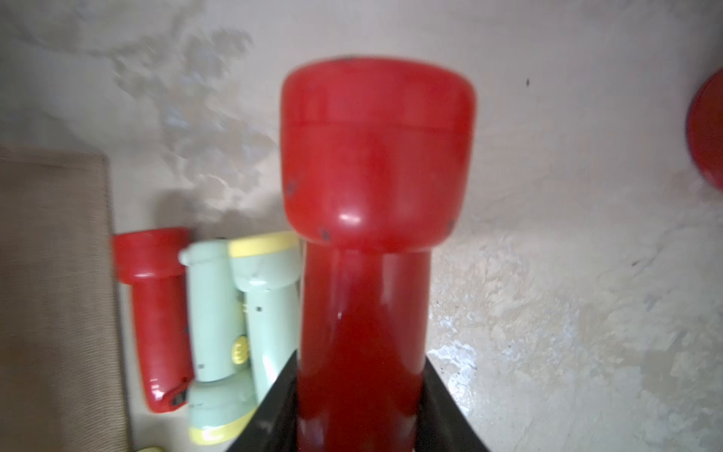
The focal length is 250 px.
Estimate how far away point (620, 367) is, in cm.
17.4
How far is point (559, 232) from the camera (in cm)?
17.9
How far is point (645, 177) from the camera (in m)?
0.17
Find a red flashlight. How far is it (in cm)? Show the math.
Location: (149, 267)
Edges: (151, 230), (162, 412)
Span in the image = √((162 − 151)² + (412 − 230)²) = 182 px
Actual span ≈ 11.8 cm
Distance = focal length × actual span ÷ span in the image = 250 × 11.8 ÷ 182 = 16.2 cm
